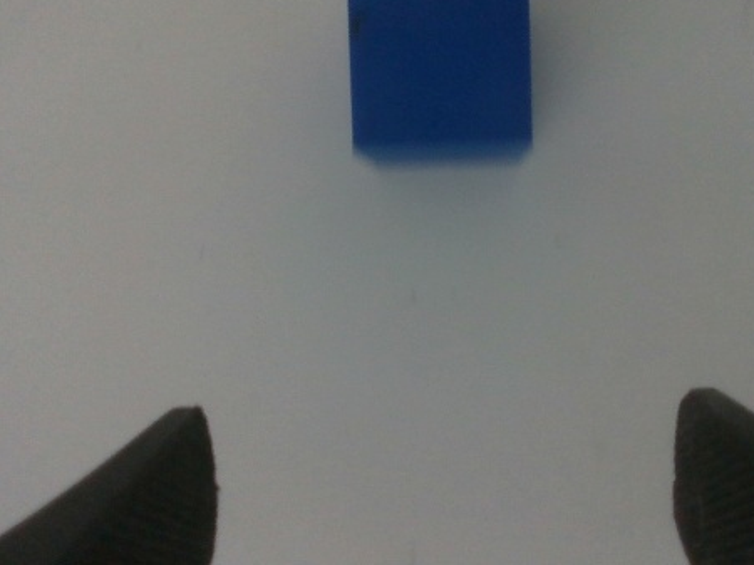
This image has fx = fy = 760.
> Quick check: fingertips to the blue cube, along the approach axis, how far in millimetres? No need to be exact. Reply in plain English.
The gripper's remaining advance to be level with the blue cube is 118 mm.
